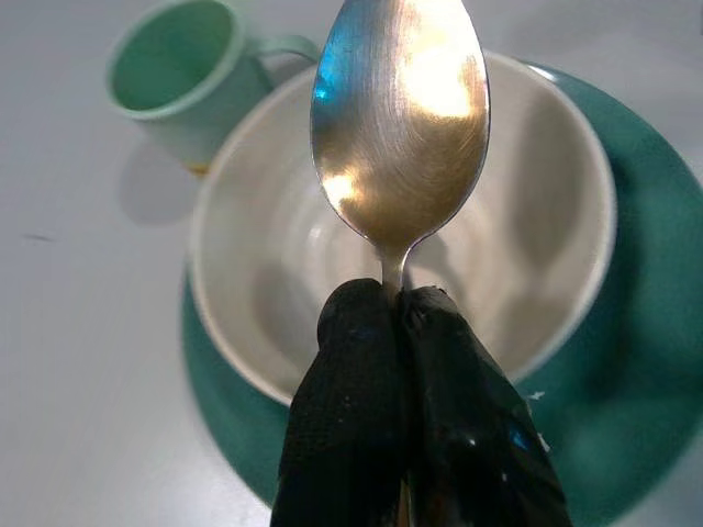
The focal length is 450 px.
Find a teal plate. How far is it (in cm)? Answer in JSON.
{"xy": [618, 412], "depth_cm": 16.9}
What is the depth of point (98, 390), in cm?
25.7
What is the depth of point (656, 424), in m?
0.164
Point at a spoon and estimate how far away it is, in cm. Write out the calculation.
Position in the image: (401, 110)
Edges: (313, 152), (486, 152)
Size in the image = 486 - 313 = 173 px
Real size ≈ 4.2 cm
Distance from the camera = focal length · real size / size in the image = 450 · 4.2 / 173 = 10.9 cm
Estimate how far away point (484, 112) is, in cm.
10.3
